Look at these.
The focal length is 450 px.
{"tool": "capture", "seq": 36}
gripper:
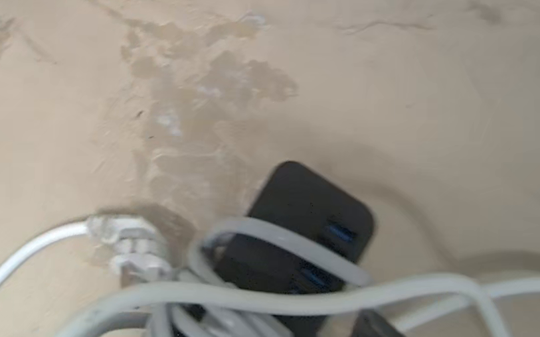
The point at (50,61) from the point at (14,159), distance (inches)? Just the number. 3.0
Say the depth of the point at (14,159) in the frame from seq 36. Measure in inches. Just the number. 10.6
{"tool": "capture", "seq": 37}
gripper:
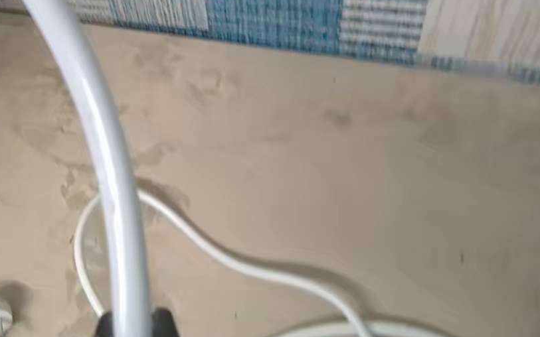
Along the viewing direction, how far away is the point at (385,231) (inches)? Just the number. 15.2
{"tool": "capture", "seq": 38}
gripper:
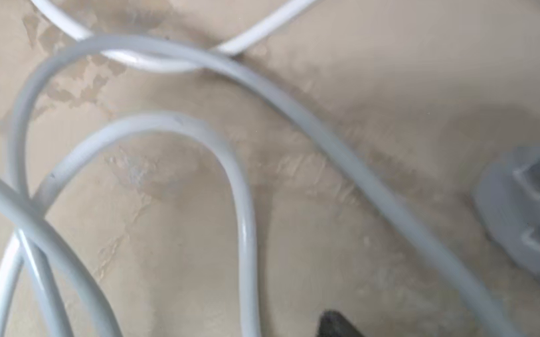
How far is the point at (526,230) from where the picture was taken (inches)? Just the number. 6.3
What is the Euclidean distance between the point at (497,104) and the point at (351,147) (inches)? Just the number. 2.0
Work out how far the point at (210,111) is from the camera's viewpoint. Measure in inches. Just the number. 8.1
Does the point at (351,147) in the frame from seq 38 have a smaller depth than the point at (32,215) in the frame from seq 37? Yes
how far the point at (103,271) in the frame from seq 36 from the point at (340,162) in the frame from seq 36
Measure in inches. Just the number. 6.3
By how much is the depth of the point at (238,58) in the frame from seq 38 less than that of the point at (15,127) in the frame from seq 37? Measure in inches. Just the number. 9.3
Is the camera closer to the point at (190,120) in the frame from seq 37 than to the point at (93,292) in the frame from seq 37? No
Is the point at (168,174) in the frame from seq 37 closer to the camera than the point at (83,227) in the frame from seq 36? No
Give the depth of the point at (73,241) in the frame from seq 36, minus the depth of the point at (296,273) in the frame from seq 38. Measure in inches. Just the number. 3.0
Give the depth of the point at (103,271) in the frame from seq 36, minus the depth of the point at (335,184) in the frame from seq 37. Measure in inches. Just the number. -5.7
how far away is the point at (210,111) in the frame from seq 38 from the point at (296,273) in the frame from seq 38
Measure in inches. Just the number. 2.8
